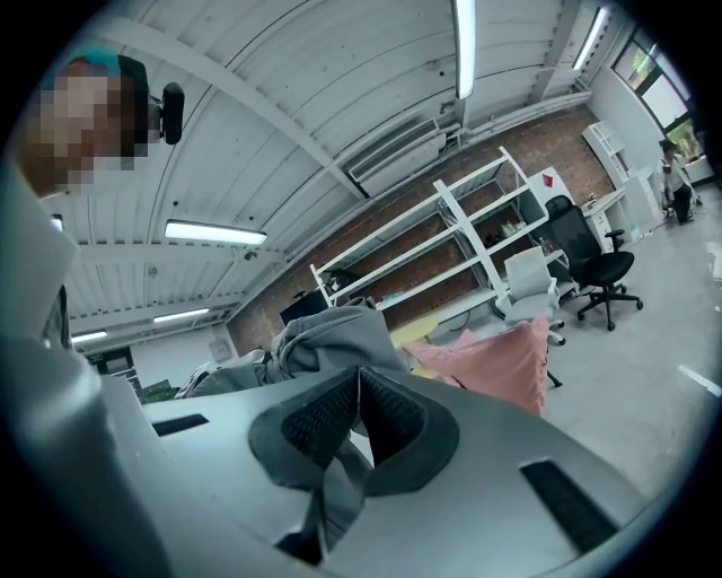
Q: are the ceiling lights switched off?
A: No, the ceiling lights are on.
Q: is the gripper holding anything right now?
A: No, nothing is clearly held in the gripper.
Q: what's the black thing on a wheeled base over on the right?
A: An office chair.
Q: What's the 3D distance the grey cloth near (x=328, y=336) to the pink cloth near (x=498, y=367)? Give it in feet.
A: 2.3
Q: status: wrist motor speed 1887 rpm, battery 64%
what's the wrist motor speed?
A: The wrist motor speed is 1887 rpm.
